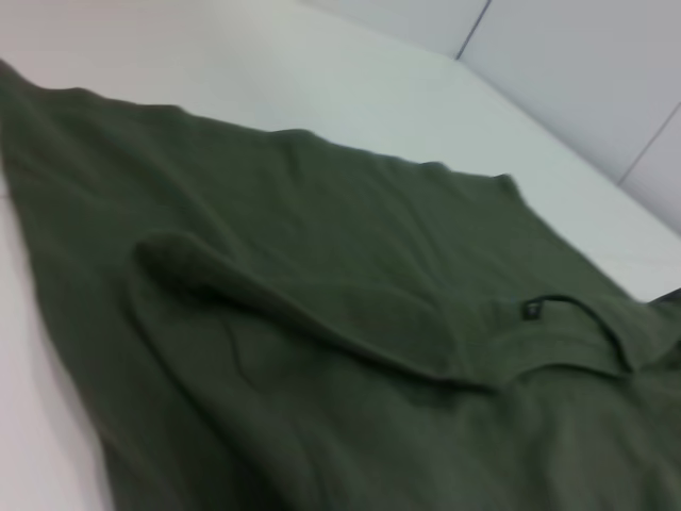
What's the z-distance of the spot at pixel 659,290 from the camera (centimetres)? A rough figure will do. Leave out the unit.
66
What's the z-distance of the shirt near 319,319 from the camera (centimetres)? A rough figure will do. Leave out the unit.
32
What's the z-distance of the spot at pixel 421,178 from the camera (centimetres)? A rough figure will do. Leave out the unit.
61
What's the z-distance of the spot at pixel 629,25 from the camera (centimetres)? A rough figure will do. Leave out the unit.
99
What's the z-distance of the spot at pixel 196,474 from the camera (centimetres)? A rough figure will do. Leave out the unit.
24
